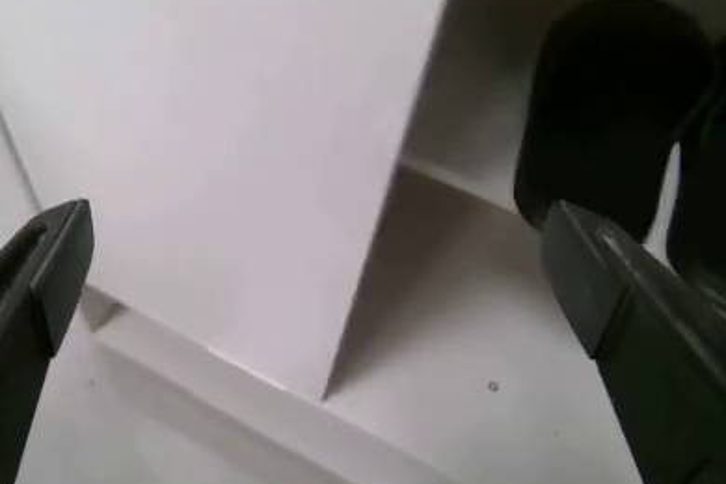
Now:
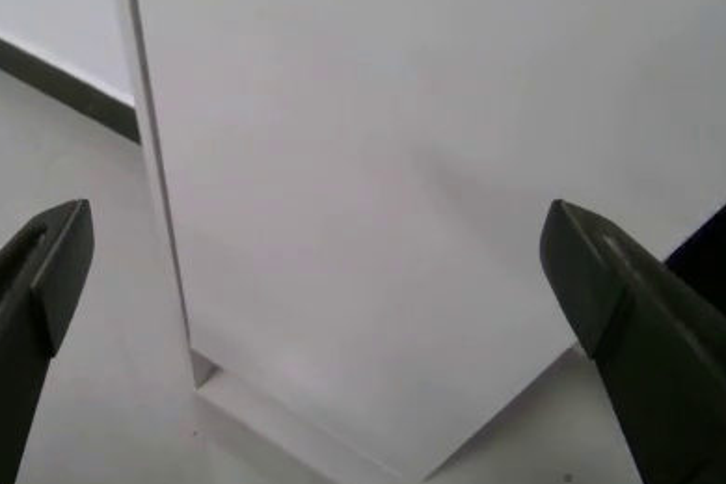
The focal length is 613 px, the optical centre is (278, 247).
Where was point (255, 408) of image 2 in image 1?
[158, 348]
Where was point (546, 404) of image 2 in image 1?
[471, 307]
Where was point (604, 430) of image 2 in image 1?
[536, 331]
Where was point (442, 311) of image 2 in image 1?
[276, 108]
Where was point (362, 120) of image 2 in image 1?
out of view
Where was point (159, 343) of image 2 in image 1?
hidden
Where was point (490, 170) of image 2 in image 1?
out of view
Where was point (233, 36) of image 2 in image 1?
out of view
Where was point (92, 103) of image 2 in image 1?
out of view
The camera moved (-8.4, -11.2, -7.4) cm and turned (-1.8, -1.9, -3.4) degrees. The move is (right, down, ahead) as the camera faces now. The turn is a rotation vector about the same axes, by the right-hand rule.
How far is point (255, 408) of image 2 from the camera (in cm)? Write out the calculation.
In image 1: (158, 348)
Lens distortion: small
Without the rotation = (158, 348) rotated by (1.8, 1.9, 3.4) degrees = (174, 321)
Shift in y = 321 − 408 = -87 px
Pixels from centre = 321 − 247 = 74 px
Depth = (focal length × move down − pixels from centre × move ahead) ÷ shift = (613 × (-11.2) − 74 × (-7.4)) ÷ (-87) = (-6865.6 − (-547.6)) ÷ (-87) = -6318 ÷ (-87) = 72.6 cm
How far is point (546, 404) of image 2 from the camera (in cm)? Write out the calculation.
In image 1: (471, 307)
Lens distortion: small
Without the rotation = (471, 307) rotated by (1.8, 1.9, 3.4) degrees = (490, 300)
Shift in y = 300 − 404 = -104 px
Pixels from centre = 300 − 247 = 53 px
Depth = (focal length × move down − pixels from centre × move ahead) ÷ shift = (613 × (-11.2) − 53 × (-7.4)) ÷ (-104) = (-6865.6 − (-392.2)) ÷ (-104) = -6473.4 ÷ (-104) = 62.2 cm
